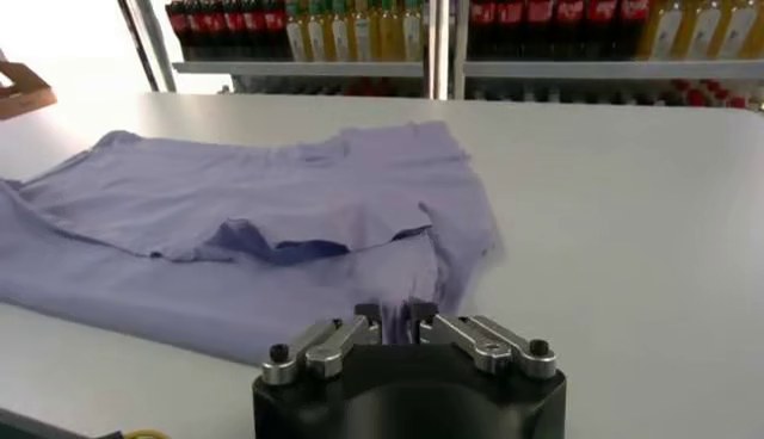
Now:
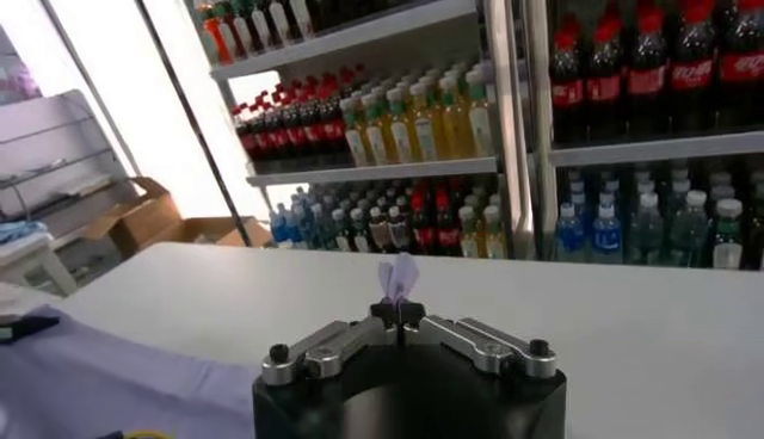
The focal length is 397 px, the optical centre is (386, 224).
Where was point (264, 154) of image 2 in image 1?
[196, 38]
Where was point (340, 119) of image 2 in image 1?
[283, 11]
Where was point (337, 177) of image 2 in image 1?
[272, 70]
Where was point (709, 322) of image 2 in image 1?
[556, 122]
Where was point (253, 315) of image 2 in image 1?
[236, 127]
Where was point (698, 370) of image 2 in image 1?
[547, 137]
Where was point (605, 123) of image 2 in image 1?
[508, 43]
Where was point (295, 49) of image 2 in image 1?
out of view
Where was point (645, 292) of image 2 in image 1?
[524, 112]
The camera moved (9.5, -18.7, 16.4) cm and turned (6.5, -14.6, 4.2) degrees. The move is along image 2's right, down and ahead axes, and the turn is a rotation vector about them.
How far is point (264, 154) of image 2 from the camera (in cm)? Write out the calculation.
In image 1: (196, 38)
Lens distortion: small
Corrected for the turn = (196, 38) rotated by (-6.5, 14.6, -4.2) degrees = (304, 112)
Disparity in y = 112 - 154 = -42 px
Pixels from centre = 112 - 224 = -112 px
Depth = (focal length · move down - pixels from centre · move ahead) / disparity = (397 · (-18.7) - (-112) · 16.4) / (-42) = (-7423.9 - (-1836.8)) / (-42) = -5587.1 / (-42) = 133.0 cm
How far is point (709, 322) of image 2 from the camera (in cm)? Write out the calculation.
In image 1: (556, 122)
Lens distortion: small
Corrected for the turn = (556, 122) rotated by (-6.5, 14.6, -4.2) degrees = (679, 139)
Disparity in y = 139 - 322 = -183 px
Pixels from centre = 139 - 224 = -85 px
Depth = (focal length · move down - pixels from centre · move ahead) / disparity = (397 · (-18.7) - (-85) · 16.4) / (-183) = (-7423.9 - (-1394)) / (-183) = -6029.9 / (-183) = 33.0 cm
